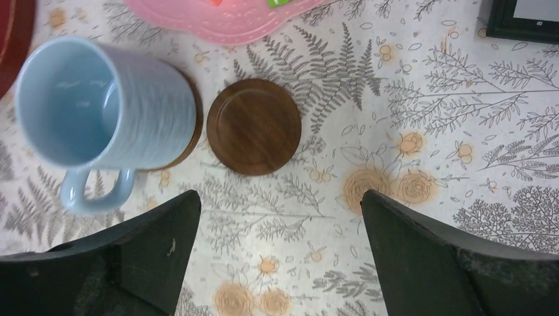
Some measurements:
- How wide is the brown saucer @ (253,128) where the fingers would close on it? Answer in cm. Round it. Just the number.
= 9
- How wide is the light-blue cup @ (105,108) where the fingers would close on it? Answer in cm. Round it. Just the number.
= 12
